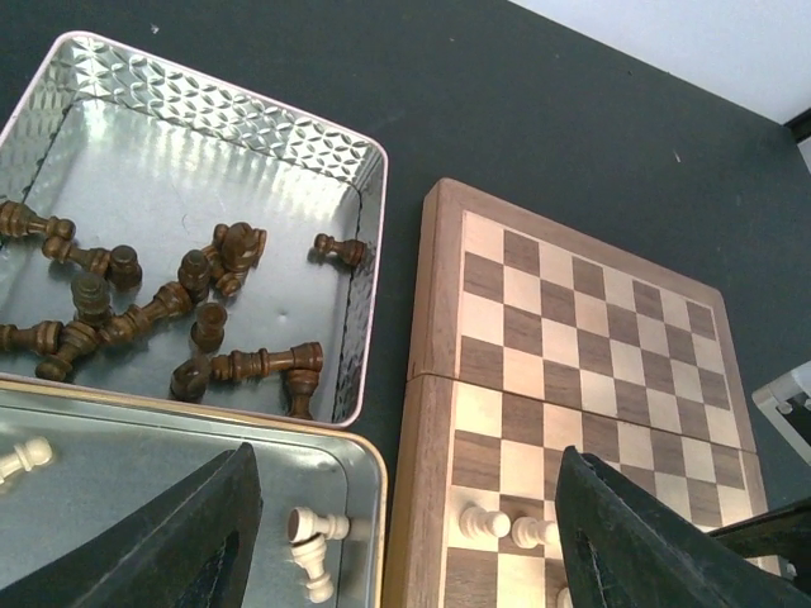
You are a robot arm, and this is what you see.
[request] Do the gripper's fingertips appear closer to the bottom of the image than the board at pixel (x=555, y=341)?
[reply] yes
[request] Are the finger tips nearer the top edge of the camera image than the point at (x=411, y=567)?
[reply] yes
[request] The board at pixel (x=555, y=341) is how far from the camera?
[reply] approximately 33 cm
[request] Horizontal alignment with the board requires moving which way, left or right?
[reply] right
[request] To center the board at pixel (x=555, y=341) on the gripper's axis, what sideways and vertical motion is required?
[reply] right 9 cm, down 9 cm
